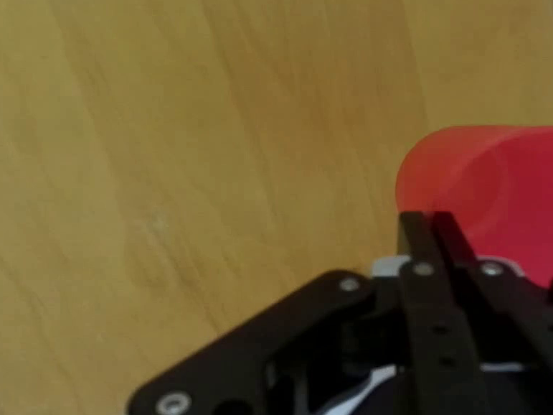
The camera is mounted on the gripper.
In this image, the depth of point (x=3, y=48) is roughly 11.0 inches.
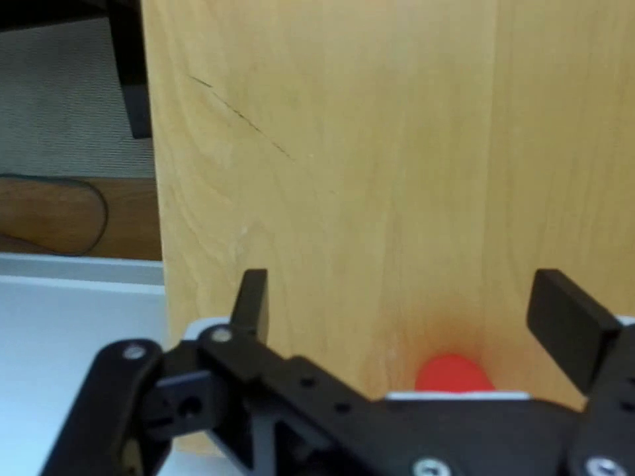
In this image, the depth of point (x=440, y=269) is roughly 15.3 inches.
